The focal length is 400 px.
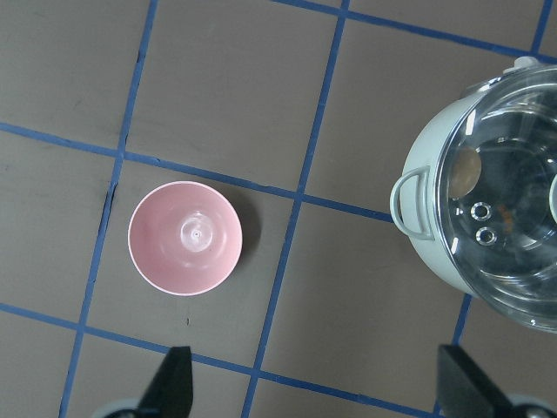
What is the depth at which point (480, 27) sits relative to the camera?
502mm

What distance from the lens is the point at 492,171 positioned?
18.35 inches

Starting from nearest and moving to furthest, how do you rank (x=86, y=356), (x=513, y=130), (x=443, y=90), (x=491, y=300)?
(x=491, y=300), (x=513, y=130), (x=443, y=90), (x=86, y=356)

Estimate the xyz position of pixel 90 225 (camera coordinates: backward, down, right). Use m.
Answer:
(-0.534, 0.022, -0.255)

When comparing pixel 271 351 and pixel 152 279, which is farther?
pixel 271 351

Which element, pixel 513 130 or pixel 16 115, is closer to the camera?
pixel 513 130

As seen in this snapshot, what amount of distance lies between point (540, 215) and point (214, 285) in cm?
38.9

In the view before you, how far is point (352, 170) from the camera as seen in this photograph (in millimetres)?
516

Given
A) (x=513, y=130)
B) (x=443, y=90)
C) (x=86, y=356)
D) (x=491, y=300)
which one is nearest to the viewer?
(x=491, y=300)

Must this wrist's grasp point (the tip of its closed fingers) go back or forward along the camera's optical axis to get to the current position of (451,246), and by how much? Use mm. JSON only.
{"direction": "forward", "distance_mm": 224}

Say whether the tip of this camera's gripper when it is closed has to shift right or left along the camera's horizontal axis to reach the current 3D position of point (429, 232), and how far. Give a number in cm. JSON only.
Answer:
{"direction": "right", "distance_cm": 13.2}

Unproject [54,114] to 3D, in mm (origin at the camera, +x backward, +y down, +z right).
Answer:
(-531, -124, -301)

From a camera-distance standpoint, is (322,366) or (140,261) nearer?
(140,261)

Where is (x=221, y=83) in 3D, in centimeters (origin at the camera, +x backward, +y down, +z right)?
(-52.0, -16.1, -7.8)

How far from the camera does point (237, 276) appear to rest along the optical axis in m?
0.53

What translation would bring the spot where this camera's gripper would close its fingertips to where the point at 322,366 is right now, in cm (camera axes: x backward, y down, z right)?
(-36.6, 14.8, 4.1)

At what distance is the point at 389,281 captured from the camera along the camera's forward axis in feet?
1.70

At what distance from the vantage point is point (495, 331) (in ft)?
1.69

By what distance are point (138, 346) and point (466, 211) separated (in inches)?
17.63

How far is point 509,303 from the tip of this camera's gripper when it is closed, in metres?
0.32

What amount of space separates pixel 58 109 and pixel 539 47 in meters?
0.62

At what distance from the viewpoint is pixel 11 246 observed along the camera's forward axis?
1.770 feet

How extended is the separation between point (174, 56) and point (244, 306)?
1.107ft

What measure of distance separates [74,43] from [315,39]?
0.32m

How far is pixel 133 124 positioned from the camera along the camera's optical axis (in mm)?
527

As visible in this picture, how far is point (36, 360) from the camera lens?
0.54m

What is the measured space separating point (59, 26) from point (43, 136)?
14.5 cm
